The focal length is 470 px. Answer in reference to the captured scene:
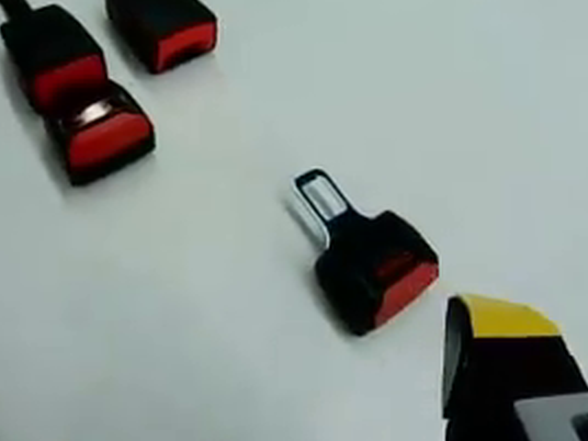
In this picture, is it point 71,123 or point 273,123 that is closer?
point 71,123

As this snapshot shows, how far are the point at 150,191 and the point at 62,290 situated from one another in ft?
0.236

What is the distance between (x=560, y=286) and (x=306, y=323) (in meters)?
0.185

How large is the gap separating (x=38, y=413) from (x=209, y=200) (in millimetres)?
142

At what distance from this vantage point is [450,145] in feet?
1.037

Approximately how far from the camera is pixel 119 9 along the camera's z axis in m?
0.267

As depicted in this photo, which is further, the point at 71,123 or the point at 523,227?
the point at 523,227

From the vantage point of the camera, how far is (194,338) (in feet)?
0.698

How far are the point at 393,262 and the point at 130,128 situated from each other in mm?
149

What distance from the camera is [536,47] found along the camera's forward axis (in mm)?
424

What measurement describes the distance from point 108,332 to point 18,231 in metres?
0.072

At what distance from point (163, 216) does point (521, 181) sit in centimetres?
25.2

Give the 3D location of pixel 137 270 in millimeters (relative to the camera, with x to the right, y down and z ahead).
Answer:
(-75, 27, 220)

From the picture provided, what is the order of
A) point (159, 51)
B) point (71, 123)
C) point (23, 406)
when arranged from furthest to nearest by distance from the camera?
point (159, 51) → point (71, 123) → point (23, 406)

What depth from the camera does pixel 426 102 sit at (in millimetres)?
332

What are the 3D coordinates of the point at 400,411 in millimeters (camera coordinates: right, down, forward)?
(57, 99, 221)

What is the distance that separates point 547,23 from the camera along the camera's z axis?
463 mm

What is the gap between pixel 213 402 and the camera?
0.202 m

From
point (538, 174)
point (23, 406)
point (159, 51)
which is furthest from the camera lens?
point (538, 174)

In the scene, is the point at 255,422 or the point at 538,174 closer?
the point at 255,422

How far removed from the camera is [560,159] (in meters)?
0.345

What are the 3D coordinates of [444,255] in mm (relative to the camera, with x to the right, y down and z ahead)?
(90, 24, 271)

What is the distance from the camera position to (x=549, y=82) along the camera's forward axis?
0.397 m
